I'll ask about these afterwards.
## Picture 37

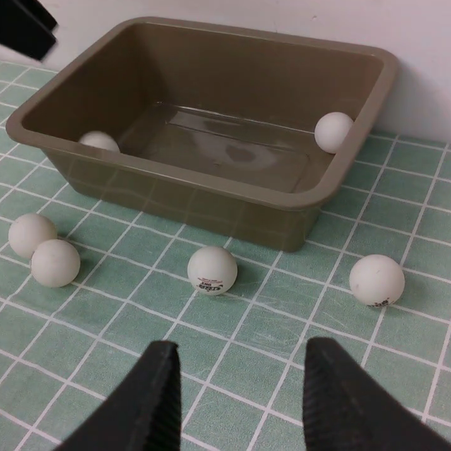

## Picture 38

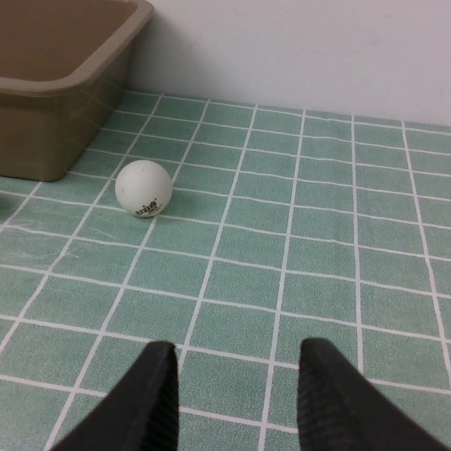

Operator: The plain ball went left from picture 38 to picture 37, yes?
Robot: no
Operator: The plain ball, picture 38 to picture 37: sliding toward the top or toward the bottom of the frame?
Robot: toward the bottom
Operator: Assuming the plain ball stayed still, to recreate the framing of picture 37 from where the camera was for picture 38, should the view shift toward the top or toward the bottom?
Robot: toward the top
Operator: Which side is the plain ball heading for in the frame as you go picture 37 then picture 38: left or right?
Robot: left
